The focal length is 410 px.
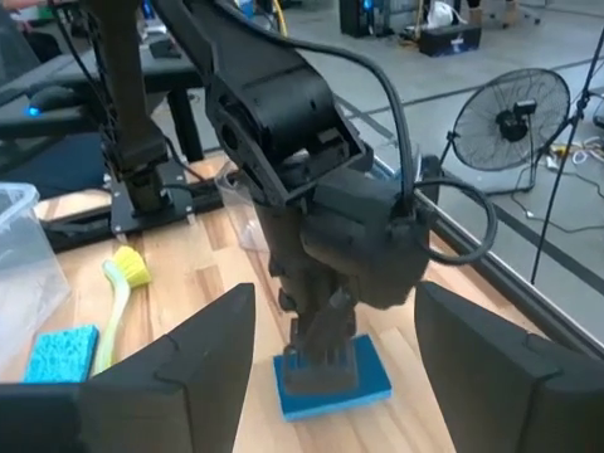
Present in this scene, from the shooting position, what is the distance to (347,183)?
245 millimetres

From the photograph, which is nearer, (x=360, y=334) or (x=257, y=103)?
(x=257, y=103)

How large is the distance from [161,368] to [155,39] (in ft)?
3.819

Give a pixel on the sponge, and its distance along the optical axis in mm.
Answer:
[369, 375], 381 mm

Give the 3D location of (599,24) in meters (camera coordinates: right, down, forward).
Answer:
(3.099, -2.102, 4.240)

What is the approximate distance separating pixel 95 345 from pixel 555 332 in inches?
19.46

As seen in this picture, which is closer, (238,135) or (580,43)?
(238,135)

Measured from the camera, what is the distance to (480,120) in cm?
194.0

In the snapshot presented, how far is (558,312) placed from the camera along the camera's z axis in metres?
0.422

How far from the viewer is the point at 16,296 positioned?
452 millimetres

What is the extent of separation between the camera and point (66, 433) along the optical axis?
3.6 cm

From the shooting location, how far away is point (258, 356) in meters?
0.429

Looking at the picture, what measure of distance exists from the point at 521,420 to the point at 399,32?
5018 mm

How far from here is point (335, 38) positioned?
15.975 feet

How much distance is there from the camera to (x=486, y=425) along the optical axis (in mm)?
74

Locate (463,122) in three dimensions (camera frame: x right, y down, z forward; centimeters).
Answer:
(77.2, -49.5, 195.0)

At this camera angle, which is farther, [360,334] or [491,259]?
[491,259]

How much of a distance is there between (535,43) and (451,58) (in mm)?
866
